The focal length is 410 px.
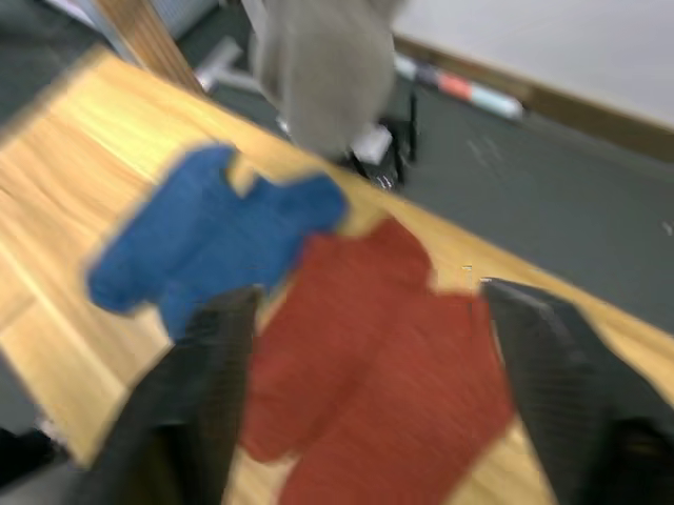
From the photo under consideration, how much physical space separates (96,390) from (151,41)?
0.385m

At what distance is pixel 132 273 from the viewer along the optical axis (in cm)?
34.5

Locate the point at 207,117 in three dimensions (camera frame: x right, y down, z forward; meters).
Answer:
(-0.137, -0.144, 0.432)

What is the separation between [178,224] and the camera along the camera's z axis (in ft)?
1.191

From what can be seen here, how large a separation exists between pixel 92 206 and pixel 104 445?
0.411m

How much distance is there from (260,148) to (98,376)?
0.237 meters

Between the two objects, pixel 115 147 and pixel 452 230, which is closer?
pixel 452 230

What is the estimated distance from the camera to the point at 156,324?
331mm

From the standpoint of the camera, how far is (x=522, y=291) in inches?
3.51

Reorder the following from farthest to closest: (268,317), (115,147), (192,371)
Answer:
1. (115,147)
2. (268,317)
3. (192,371)

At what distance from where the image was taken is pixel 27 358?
0.336 meters

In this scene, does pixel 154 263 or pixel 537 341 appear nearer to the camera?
pixel 537 341

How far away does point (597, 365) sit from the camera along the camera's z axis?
0.217 feet

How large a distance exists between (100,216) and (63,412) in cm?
18.2

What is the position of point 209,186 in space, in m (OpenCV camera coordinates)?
(-0.116, -0.060, 0.372)

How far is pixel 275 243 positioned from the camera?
0.333 m

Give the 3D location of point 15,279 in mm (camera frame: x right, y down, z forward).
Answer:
(-305, 24, 385)

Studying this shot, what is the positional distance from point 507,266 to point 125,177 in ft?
1.210

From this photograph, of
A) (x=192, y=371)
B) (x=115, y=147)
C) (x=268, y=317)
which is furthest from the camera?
(x=115, y=147)

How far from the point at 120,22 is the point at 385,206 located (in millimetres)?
366

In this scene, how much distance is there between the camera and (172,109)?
1.488ft

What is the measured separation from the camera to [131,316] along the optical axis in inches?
13.26
